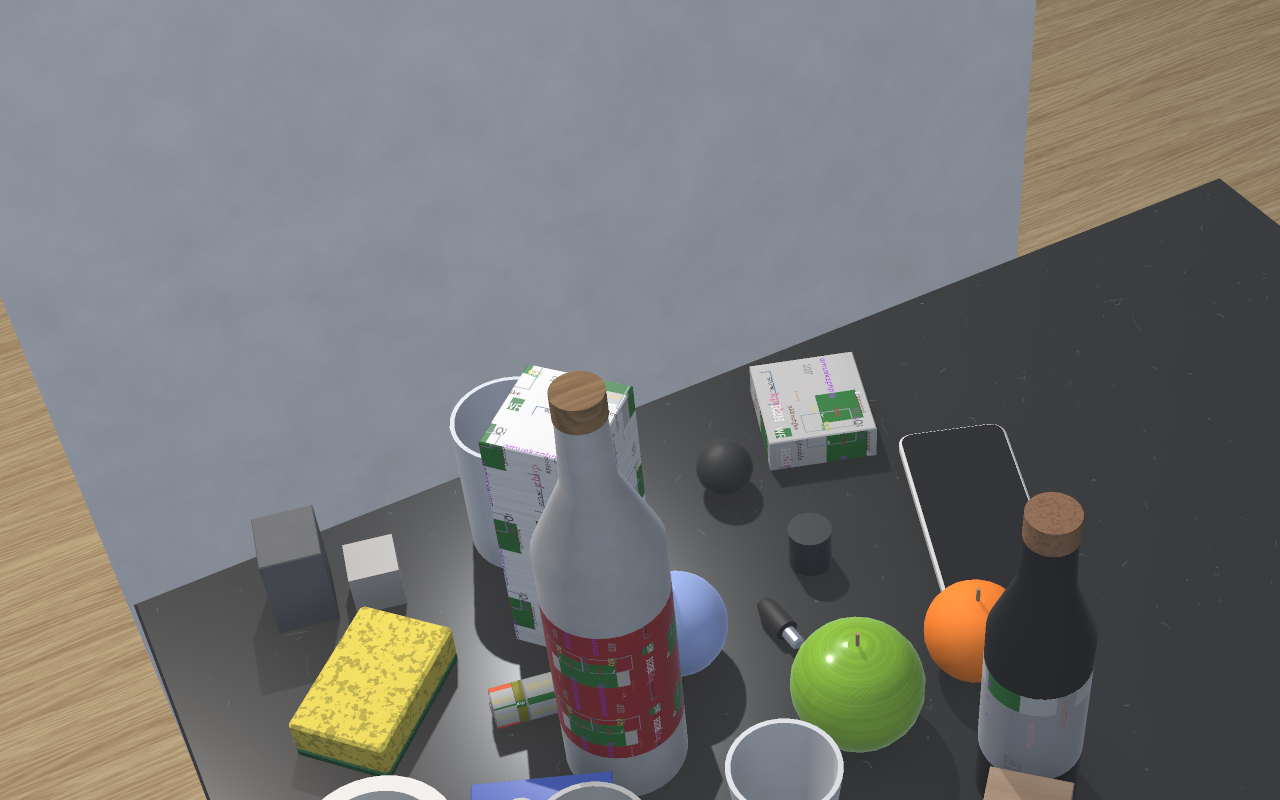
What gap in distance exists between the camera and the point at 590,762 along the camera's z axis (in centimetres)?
110.3

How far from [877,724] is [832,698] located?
1.20 inches

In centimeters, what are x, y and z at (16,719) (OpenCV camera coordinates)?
(-69.7, 35.7, 207.1)

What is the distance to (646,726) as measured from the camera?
1.077 metres

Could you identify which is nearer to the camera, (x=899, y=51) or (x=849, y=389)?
(x=849, y=389)

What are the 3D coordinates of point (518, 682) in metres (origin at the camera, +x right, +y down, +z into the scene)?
(-0.076, 0.177, 1.158)

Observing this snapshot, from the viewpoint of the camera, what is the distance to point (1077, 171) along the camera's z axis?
2644 millimetres

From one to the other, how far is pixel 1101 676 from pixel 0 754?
1.343 m

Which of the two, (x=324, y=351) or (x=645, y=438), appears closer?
(x=645, y=438)

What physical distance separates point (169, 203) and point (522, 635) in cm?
46.1

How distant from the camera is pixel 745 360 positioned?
1805 mm

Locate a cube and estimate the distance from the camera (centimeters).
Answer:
[374,573], 122.2 centimeters

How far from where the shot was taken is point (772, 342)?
5.927 feet

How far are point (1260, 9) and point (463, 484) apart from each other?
2.109 m

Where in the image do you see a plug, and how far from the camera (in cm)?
(779, 622), 118.9 cm

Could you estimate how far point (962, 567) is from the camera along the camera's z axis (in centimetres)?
121.9

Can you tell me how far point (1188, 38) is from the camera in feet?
9.403

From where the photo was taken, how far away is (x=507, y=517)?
3.706 ft

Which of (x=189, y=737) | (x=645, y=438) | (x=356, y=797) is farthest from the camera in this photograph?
(x=645, y=438)
